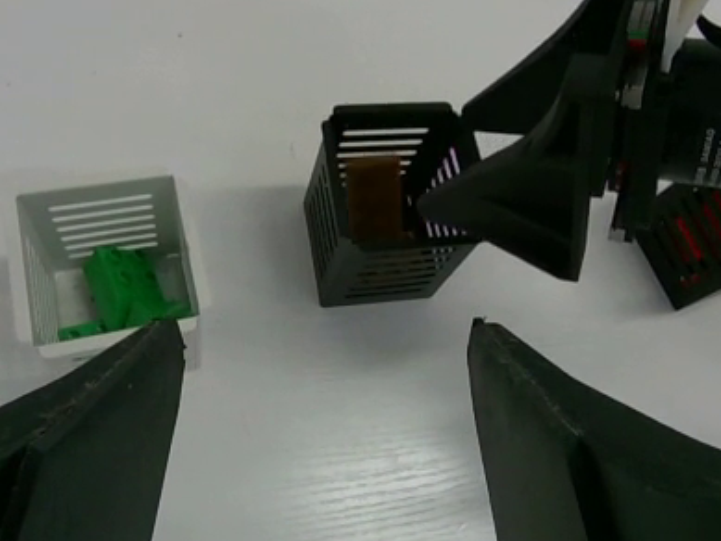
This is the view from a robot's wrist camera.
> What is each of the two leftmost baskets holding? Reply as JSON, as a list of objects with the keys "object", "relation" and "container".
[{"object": "green item", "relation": "in", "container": "white basket"}, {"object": "brown block-like item", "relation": "in", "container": "black basket"}]
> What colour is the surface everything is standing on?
Whitish grey
> Quick check: how far is the white bin at pixel <110, 225> from the point at <388, 89>? Give it in millimeters. No need to be exact.
237 millimeters
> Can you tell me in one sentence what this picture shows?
Seen from above, slatted plastic baskets with items inside stand on a pale surface, while a black robotic gripper reaches in from the upper right and two dark gripper fingers show at the bottom edge.
> distance from camera to the white bin at pixel <110, 225>? Give it in millimeters. No need to be exact.
389 millimeters
